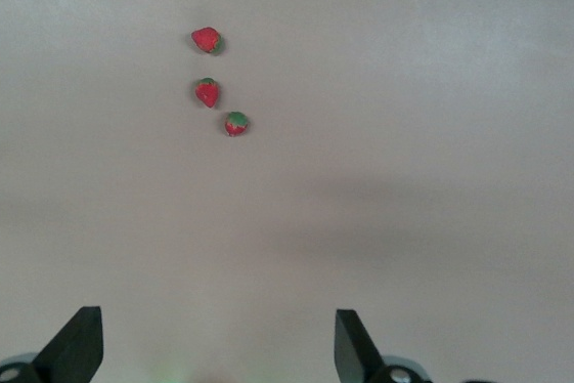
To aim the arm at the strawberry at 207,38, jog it two inches to the left and eight inches up.
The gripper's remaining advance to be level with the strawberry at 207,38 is fifteen inches.
